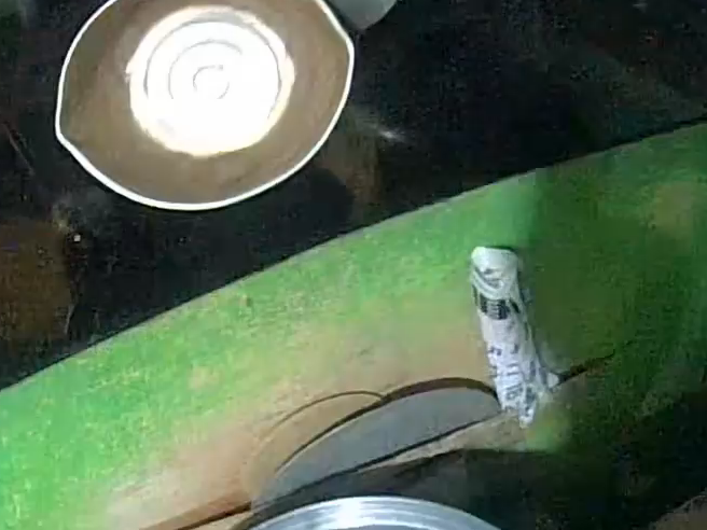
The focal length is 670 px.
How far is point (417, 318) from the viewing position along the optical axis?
0.78 metres

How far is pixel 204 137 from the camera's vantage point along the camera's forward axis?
517 mm

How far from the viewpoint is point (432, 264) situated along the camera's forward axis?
2.444 ft

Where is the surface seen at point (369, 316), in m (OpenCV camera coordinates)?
(0.017, 0.058, 0.749)

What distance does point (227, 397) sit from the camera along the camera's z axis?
2.342ft

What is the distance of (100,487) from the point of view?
701 millimetres

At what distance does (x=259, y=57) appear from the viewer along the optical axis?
19.76 inches

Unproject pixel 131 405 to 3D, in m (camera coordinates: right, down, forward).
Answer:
(-0.232, 0.144, 0.655)

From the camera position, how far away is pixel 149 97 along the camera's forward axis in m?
0.50

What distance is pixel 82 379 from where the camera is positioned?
613mm

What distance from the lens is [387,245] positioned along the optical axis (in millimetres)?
707
